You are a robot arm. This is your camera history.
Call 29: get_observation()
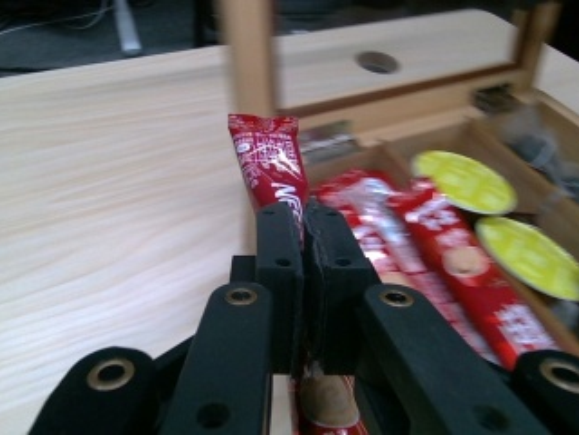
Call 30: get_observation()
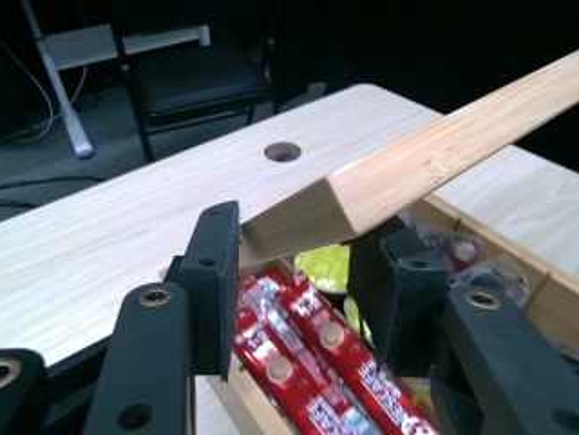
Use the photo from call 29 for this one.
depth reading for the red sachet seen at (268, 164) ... 5 in.
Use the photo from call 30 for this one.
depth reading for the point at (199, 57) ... 53 in.
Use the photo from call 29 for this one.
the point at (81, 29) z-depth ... 66 in.
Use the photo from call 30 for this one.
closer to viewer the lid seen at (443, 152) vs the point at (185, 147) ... The lid seen at (443, 152).
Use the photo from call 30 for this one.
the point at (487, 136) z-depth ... 4 in.
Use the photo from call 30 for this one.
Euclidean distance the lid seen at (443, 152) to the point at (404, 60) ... 58 in.
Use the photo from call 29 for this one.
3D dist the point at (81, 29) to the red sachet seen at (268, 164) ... 78 in.
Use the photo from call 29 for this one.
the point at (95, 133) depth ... 12 in.
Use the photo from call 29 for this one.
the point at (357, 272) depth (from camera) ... 3 in.
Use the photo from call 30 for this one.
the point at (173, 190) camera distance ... 18 in.
